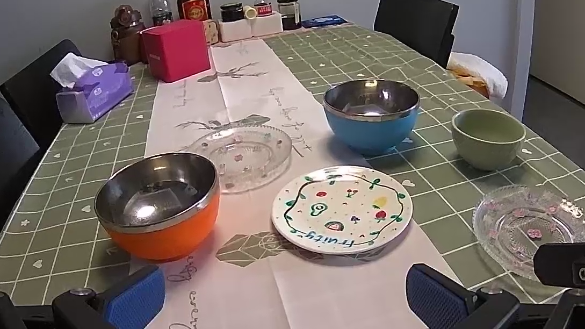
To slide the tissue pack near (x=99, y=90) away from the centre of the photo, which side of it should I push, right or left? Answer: Right
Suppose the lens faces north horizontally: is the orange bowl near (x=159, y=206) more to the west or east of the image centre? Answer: West
